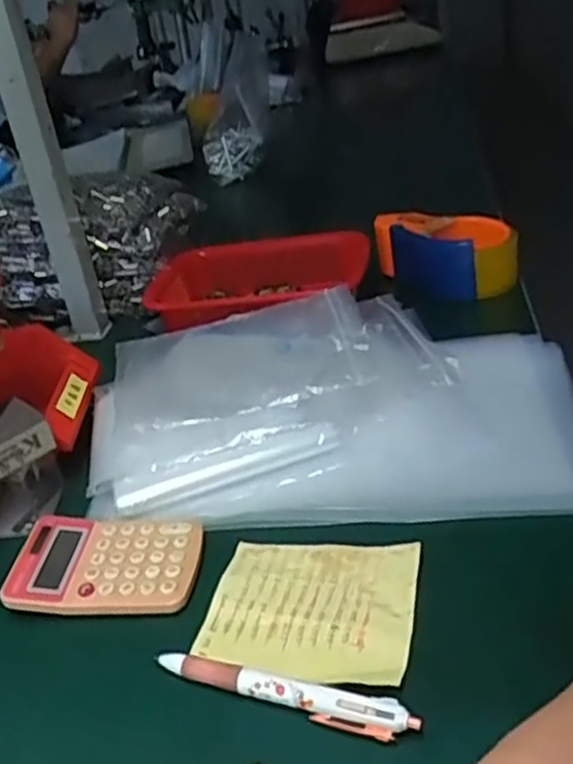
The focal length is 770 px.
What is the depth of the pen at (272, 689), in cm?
39.3
